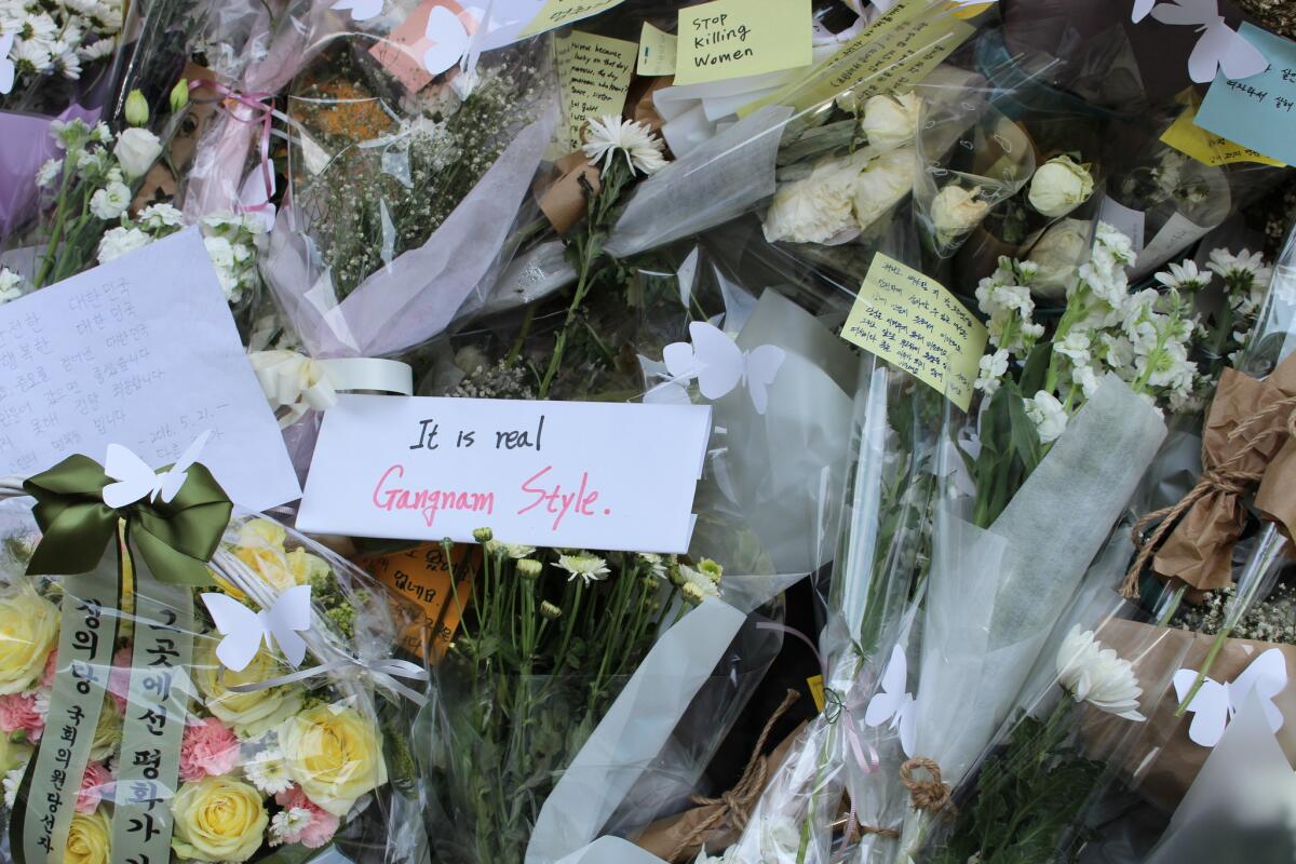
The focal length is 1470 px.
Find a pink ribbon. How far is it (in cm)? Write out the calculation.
Position in the image: (255, 117)
Opposite edges: (219, 82), (273, 194)
Size in pixels = √((273 − 219)² + (194 − 82)²) = 124 px
Physical size ≈ 8.5 cm
Depth = focal length × physical size / size in pixels = 1470 × 8.5 / 124 = 100.8 cm
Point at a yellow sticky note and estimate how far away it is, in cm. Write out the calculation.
Position in the image: (918, 328)
Opposite edges: (864, 283), (974, 378)
Size in pixels = √((974 − 864)² + (378 − 283)²) = 145 px
Physical size ≈ 8.4 cm
Depth = focal length × physical size / size in pixels = 1470 × 8.4 / 145 = 85.2 cm
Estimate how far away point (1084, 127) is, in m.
0.883
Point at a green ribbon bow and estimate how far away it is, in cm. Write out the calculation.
Position in the image: (147, 522)
Opposite edges: (35, 514), (225, 530)
Size in pixels = √((225 − 35)² + (530 − 514)²) = 191 px
Physical size ≈ 9.5 cm
Depth = focal length × physical size / size in pixels = 1470 × 9.5 / 191 = 73.1 cm
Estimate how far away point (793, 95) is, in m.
0.882
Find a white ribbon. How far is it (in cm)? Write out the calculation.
Position in the image: (323, 380)
Opposite edges: (257, 380), (413, 376)
Size in pixels = √((413 − 257)² + (380 − 376)²) = 156 px
Physical size ≈ 9.3 cm
Depth = focal length × physical size / size in pixels = 1470 × 9.3 / 156 = 87.6 cm
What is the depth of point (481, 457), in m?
0.858
